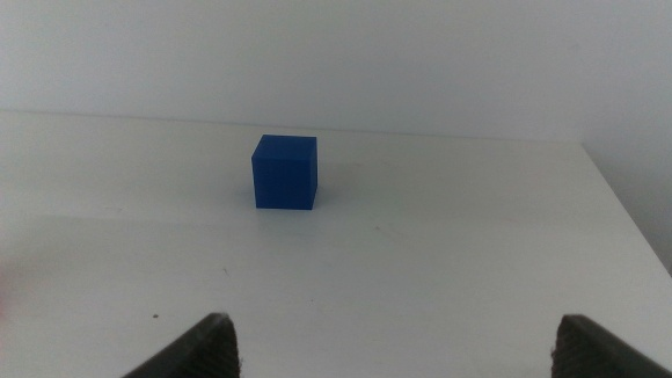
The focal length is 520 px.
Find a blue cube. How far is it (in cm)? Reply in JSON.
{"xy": [284, 157], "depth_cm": 44.7}
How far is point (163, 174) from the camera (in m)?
0.53
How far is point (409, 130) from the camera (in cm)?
64.5
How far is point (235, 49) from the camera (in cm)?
61.4
